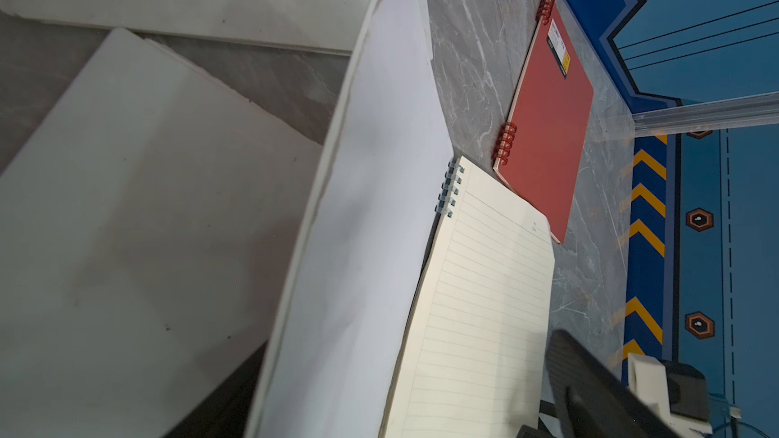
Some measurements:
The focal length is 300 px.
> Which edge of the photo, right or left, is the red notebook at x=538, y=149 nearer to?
Right
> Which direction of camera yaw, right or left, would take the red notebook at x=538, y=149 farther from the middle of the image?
Left
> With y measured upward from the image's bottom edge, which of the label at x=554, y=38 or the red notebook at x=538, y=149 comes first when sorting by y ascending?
The red notebook
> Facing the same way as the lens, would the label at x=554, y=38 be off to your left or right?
Right
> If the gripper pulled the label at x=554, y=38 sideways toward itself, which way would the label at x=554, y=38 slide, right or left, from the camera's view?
Left
